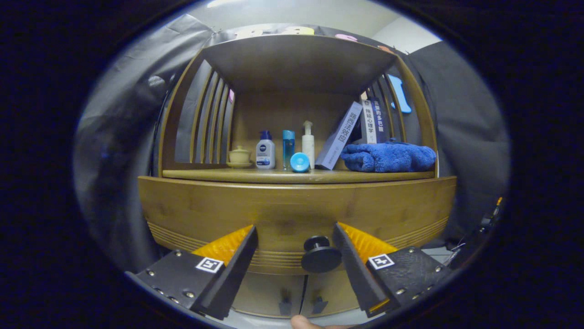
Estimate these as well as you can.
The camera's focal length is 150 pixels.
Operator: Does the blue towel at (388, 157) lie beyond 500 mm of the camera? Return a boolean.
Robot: false
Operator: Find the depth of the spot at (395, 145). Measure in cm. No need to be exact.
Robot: Estimated at 22 cm.
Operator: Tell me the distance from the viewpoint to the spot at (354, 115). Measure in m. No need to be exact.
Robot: Roughly 0.38 m from the viewpoint.
